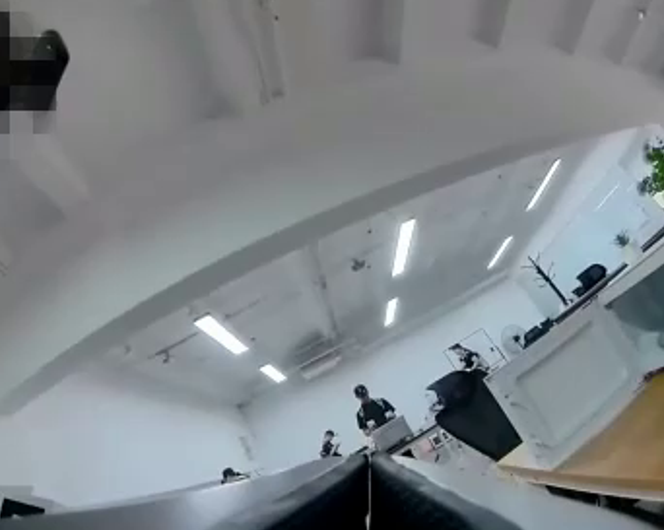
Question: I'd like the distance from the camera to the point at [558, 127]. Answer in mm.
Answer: Depth: 2032 mm.

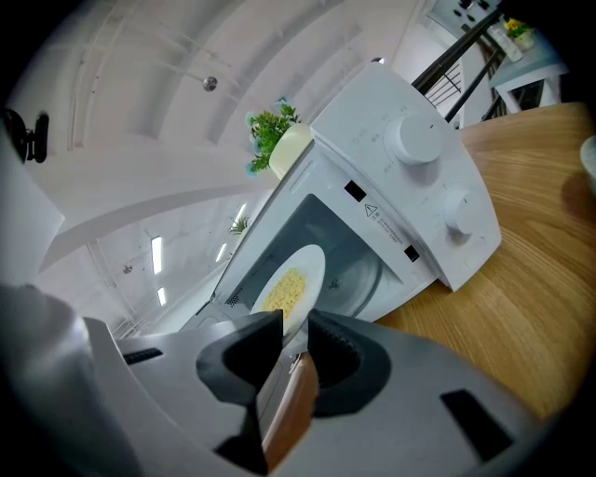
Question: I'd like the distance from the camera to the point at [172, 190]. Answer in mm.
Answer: Depth: 1116 mm.

